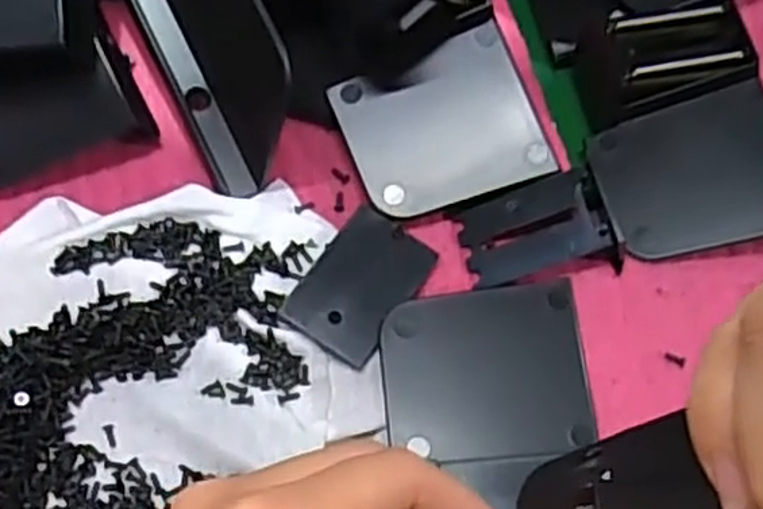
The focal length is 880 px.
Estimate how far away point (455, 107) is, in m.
0.333
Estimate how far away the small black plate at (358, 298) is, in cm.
32.4
